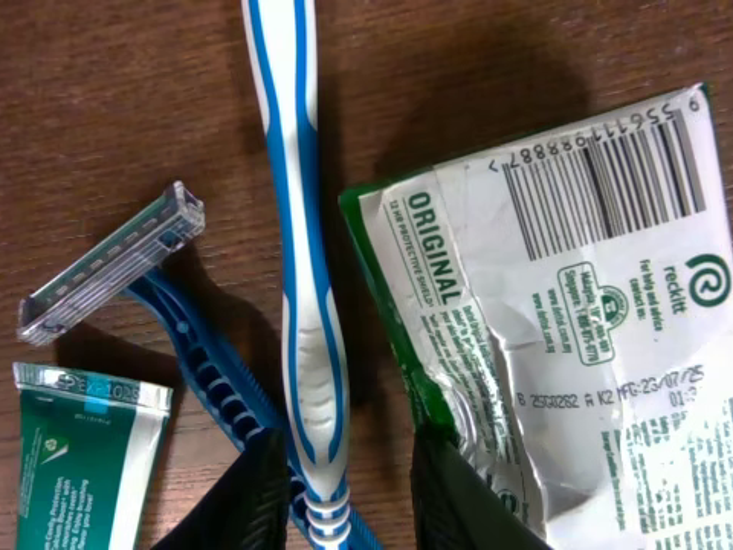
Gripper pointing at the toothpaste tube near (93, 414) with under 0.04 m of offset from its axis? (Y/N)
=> N
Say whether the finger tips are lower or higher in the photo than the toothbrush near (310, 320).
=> Lower
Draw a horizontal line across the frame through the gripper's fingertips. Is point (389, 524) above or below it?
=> Below
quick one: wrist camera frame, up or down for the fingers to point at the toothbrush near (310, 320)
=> Up
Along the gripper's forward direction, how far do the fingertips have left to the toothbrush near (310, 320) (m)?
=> 0.008 m
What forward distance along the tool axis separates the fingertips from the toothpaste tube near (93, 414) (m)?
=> 0.015 m
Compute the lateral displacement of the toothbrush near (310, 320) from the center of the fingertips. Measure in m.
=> Left by 0.007 m
